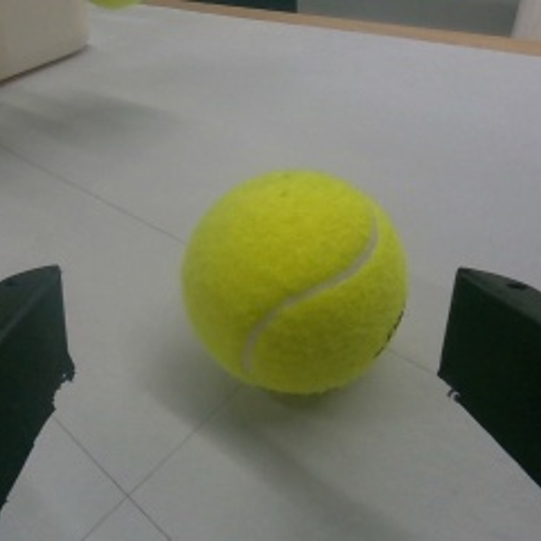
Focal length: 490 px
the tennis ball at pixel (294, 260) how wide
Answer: About 6.1 cm, judging by the image.
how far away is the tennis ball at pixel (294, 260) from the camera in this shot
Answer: Looks like 12.1 cm.
